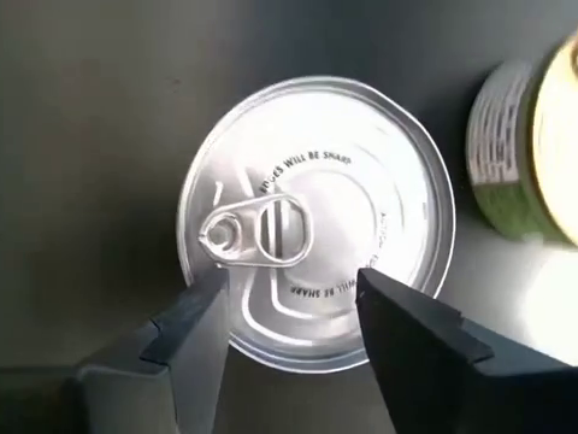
### Locate the silver-lidded tin and estimate the distance from the camera (centimeters). If something is missing from the image, reply "skip".
(317, 224), 11.2 cm

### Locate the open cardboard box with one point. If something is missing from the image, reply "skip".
skip

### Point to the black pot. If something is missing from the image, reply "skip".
skip

